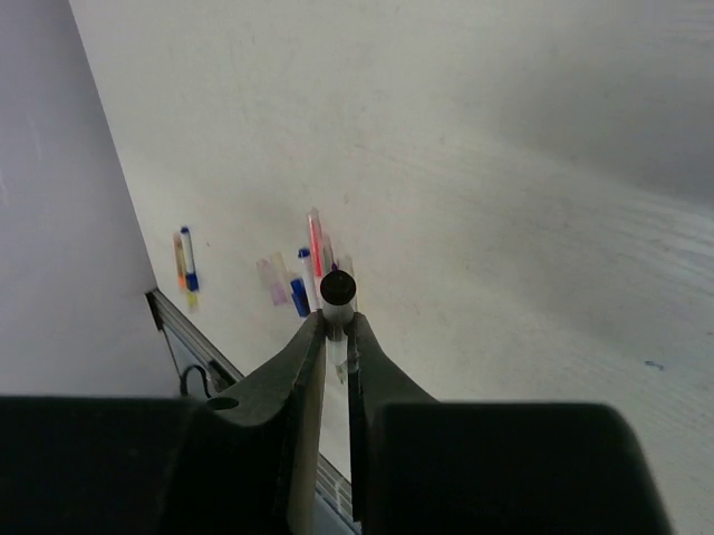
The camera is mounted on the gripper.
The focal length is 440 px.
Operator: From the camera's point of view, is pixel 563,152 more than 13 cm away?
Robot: Yes.
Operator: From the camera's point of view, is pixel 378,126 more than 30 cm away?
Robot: No.
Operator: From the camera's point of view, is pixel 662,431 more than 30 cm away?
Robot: No.
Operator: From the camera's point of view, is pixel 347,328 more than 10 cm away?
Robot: Yes.
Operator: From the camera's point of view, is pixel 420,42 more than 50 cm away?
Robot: No.
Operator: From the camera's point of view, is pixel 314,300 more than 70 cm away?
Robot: No.
